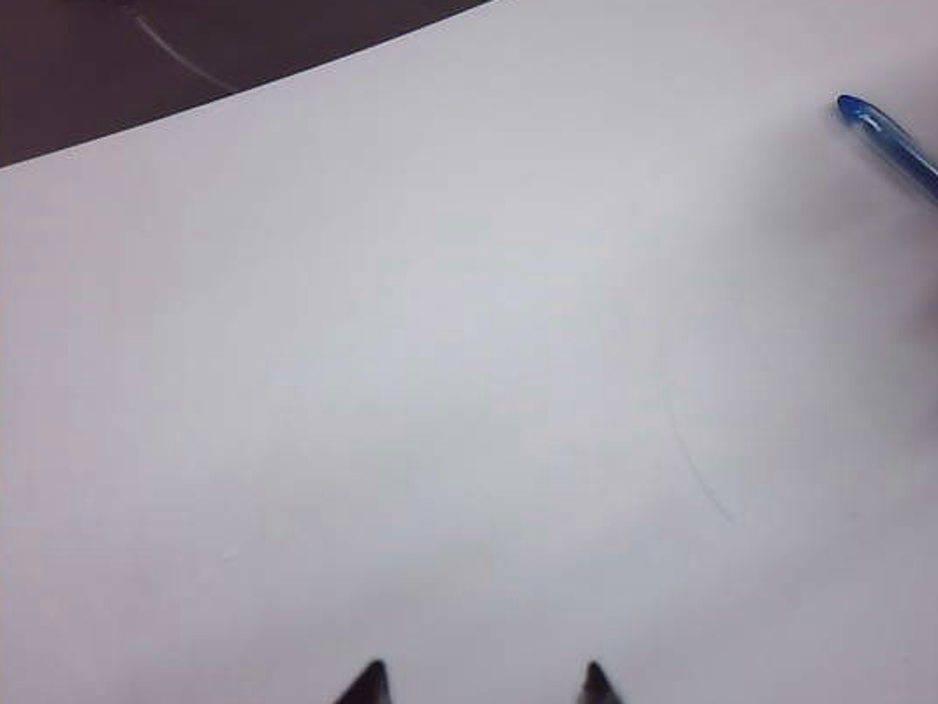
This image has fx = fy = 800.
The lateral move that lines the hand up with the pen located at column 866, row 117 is 14 centimetres right.
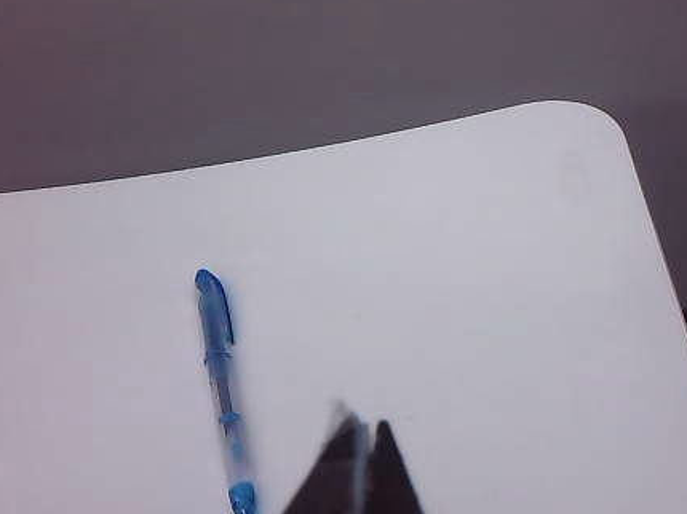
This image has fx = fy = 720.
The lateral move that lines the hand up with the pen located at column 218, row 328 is 11 centimetres left.
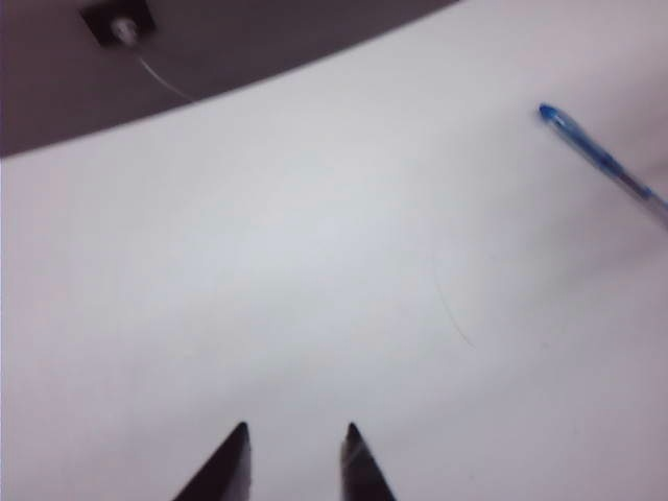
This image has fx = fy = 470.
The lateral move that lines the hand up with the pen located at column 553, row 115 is 17 centimetres right.
